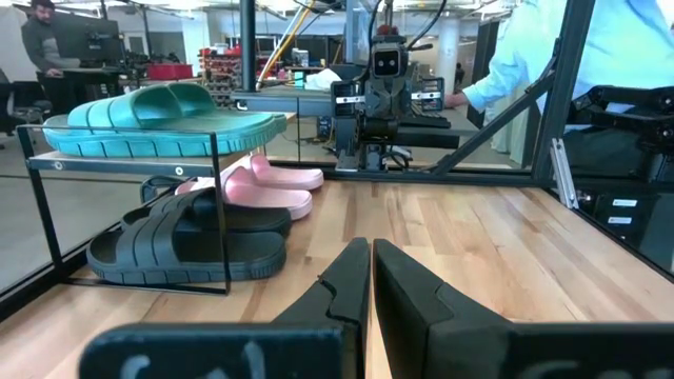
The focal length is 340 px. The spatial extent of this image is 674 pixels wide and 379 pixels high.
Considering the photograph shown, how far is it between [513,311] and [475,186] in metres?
0.413

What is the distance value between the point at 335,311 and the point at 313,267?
15.20 inches

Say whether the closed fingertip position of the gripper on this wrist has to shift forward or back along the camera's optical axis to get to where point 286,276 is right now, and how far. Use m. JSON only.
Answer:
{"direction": "forward", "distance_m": 0.309}

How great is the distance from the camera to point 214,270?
1.298 feet

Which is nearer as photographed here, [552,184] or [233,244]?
[233,244]

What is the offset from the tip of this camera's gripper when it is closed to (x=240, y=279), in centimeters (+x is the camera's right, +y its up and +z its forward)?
(-12.8, -8.4, 29.6)

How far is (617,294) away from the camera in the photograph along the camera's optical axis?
1.305 ft

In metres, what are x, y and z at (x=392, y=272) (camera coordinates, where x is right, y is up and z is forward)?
(0.012, -0.019, 0.081)

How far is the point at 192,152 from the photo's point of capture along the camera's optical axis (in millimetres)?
359

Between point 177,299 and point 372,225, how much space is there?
0.303m

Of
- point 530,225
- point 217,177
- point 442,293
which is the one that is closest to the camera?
point 442,293

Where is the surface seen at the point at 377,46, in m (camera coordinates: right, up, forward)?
(0.062, 0.242, 0.564)

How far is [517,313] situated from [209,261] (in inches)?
13.64

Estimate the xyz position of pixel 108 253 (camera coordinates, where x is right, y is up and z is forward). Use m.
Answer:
(-0.287, -0.075, 0.420)

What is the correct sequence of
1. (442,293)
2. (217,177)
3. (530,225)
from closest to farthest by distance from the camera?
(442,293), (217,177), (530,225)

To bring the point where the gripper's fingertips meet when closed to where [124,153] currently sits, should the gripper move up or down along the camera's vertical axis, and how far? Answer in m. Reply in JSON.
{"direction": "up", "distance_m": 0.062}

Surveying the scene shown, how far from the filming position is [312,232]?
0.536 metres

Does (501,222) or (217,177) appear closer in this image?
(217,177)

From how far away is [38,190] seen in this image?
0.364 meters

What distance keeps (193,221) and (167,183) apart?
288 millimetres

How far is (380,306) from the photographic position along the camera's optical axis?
0.091m

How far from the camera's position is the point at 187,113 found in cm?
46.4

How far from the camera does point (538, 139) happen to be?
0.730 meters

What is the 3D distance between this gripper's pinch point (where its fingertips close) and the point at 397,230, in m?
0.443

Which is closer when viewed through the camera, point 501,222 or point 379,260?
point 379,260

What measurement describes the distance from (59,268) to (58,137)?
0.543 ft

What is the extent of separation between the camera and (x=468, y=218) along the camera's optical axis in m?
0.593
